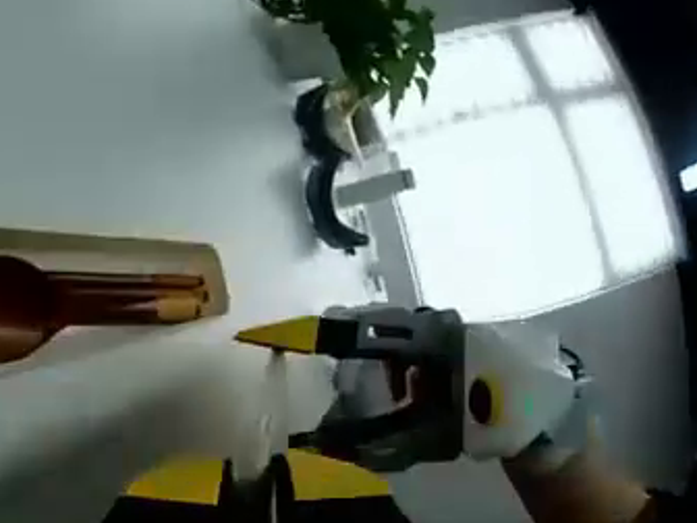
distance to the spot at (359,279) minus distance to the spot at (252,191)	0.606m
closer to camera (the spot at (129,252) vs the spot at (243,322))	The spot at (129,252)
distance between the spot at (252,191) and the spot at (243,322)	0.168m
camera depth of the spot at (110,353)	0.191m
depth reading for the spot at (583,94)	2.344m
